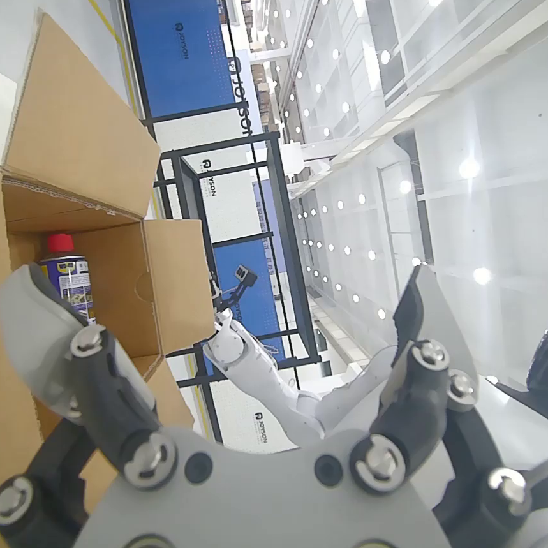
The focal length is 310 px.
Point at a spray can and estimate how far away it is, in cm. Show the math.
Pixel: (65, 268)
Edges: (47, 239), (93, 309)
Apparent span = √((93 − 47)² + (309 − 239)²) = 84 px
True span ≈ 12.3 cm
Depth = focal length × true span / apparent span = 310 × 12.3 / 84 = 45.4 cm
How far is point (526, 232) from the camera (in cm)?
345.4
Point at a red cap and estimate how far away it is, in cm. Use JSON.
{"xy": [56, 242], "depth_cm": 43.2}
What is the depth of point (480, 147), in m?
3.789
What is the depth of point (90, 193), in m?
0.306
